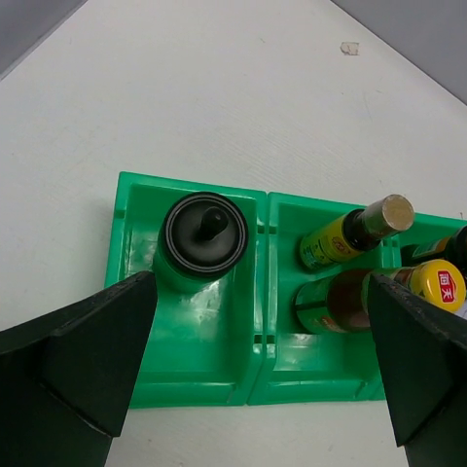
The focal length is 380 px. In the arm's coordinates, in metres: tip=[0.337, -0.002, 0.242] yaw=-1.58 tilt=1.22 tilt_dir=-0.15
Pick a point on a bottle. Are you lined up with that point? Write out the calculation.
Bottle: at (357, 233)
Where the gripper would land if lowered straight down: (179, 324)
Offset right in the picture ≈ 0.116 m
Offset up in the picture ≈ 0.066 m
Picture right, in the arm's axes = (cos(yaw), sin(yaw)) = (cos(-1.58), sin(-1.58)) = (-0.009, -1.000)
Picture up, in the arm's axes = (-sin(yaw), cos(yaw)) = (1.000, -0.009)
Move = offset right × picture right + offset up × picture up = 0.116 × (-0.009, -1.000) + 0.066 × (1.000, -0.009) = (0.065, -0.117) m
Target = tip + move = (0.337, -0.002) + (0.065, -0.117) = (0.402, -0.119) m
Length of the move = √(0.065² + (-0.117)²) = 0.134 m
Lined up (within 0.02 m)? 0.134 ≥ 0.02, so no
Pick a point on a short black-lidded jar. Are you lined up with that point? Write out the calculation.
Short black-lidded jar: at (204, 231)
Where the gripper would land if lowered straight down: (179, 324)
Offset right in the picture ≈ -0.005 m (measured in the arm's xy plane; from this camera angle, the point appears right of the landing spot)
Offset up in the picture ≈ 0.051 m
Picture right, in the arm's axes = (cos(yaw), sin(yaw)) = (cos(-1.58), sin(-1.58)) = (-0.009, -1.000)
Picture up, in the arm's axes = (-sin(yaw), cos(yaw)) = (1.000, -0.009)
Move = offset right × picture right + offset up × picture up = -0.005 × (-0.009, -1.000) + 0.051 × (1.000, -0.009) = (0.051, 0.005) m
Target = tip + move = (0.337, -0.002) + (0.051, 0.005) = (0.388, 0.003) m
Length of the move = √(0.051² + 0.005²) = 0.051 m
Lined up (within 0.02 m)? 0.051 ≥ 0.02, so no
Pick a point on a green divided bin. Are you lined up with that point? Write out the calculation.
Green divided bin: at (228, 344)
Where the gripper would land if lowered straight down: (179, 324)
Offset right in the picture ≈ 0.046 m
Offset up in the picture ≈ -0.017 m
Picture right, in the arm's axes = (cos(yaw), sin(yaw)) = (cos(-1.58), sin(-1.58)) = (-0.009, -1.000)
Picture up, in the arm's axes = (-sin(yaw), cos(yaw)) = (1.000, -0.009)
Move = offset right × picture right + offset up × picture up = 0.046 × (-0.009, -1.000) + (-0.017) × (1.000, -0.009) = (-0.017, -0.046) m
Target = tip + move = (0.337, -0.002) + (-0.017, -0.046) = (0.320, -0.048) m
Length of the move = √((-0.017)² + (-0.046)²) = 0.049 m
Lined up (within 0.02 m)? 0.049 ≥ 0.02, so no
